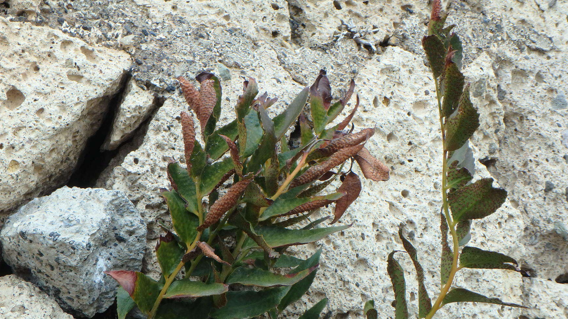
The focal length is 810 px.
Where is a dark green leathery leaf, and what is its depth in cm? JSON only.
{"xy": [399, 300], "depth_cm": 66.6}
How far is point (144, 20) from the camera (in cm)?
84.1
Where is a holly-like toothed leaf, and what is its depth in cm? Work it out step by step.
Location: (291, 235)
Endpoints: (245, 241), (347, 227)
Apparent size = sqrt((347 - 245)^2 + (241 - 227)^2) = 103 px
Physical size: about 8.2 cm
Distance = focal length * physical size / apparent size = 810 * 8.2 / 103 = 64.5 cm
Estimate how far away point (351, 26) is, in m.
0.928
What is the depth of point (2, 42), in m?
0.772
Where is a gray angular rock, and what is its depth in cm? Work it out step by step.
Location: (76, 245)
Endpoints: (3, 248), (145, 242)
Apparent size = sqrt((145 - 3)^2 + (248 - 242)^2) = 142 px
Physical size: about 12.7 cm
Distance = focal length * physical size / apparent size = 810 * 12.7 / 142 = 72.4 cm
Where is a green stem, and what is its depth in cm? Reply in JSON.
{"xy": [440, 295], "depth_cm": 64.4}
